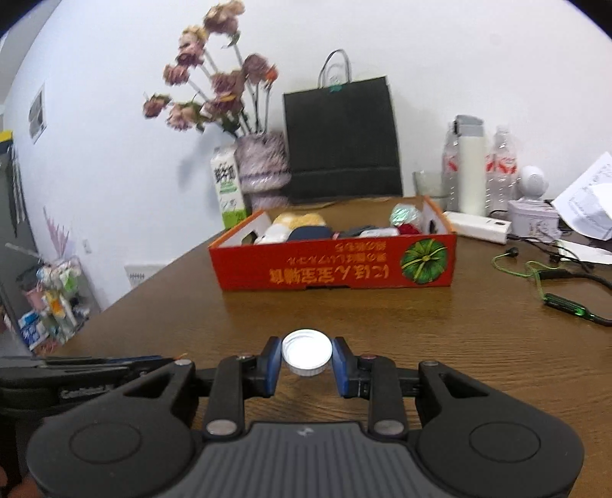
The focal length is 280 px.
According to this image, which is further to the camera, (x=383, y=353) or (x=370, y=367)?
(x=383, y=353)

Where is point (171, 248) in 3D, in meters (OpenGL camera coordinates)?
(-0.541, 0.107, -1.038)

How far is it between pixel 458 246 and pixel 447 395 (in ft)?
1.456

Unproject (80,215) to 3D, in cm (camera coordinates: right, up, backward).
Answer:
(-125.7, 33.2, -118.0)

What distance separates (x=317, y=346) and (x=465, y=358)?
6.77 inches

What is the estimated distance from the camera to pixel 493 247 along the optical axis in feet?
1.372

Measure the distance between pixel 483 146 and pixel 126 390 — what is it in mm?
628

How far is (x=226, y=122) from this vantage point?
61.6 centimetres

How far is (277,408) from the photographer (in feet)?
0.689

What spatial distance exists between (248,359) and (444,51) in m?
0.772

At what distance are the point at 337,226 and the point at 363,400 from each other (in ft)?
1.332

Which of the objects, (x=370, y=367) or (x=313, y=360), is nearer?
(x=370, y=367)

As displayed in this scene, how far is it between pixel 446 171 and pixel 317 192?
1.033 ft

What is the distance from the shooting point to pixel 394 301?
325mm

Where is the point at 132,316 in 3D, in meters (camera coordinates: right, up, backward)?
(-0.280, -0.066, -0.389)

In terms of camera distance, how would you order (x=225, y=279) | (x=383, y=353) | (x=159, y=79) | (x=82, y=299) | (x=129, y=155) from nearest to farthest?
(x=383, y=353) → (x=225, y=279) → (x=159, y=79) → (x=129, y=155) → (x=82, y=299)

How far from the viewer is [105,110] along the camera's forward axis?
84.1 cm

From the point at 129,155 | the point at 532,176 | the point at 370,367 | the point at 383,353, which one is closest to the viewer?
the point at 370,367

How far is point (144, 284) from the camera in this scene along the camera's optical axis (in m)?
0.505

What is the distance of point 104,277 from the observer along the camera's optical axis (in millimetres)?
1334

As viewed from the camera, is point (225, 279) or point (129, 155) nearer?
point (225, 279)

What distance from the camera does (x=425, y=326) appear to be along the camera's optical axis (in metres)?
0.273

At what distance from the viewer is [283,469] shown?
44mm
